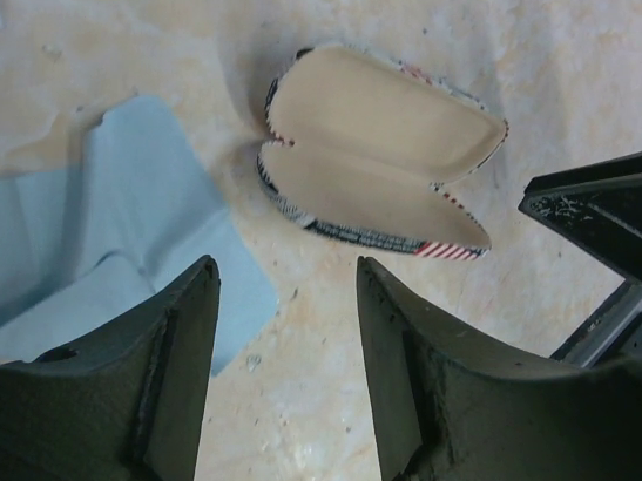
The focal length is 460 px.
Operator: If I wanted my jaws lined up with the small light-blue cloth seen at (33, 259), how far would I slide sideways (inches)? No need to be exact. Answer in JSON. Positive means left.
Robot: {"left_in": 4}
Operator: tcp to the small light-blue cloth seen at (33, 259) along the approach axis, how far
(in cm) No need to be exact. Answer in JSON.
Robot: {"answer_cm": 2}
